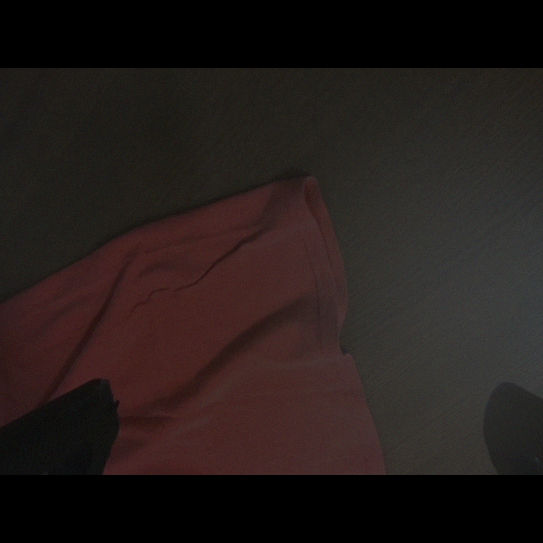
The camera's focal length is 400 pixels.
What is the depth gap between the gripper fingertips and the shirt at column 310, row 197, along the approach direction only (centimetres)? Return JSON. {"result_cm": 20.0}
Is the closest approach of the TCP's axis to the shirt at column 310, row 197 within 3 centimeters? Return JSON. {"result": true}
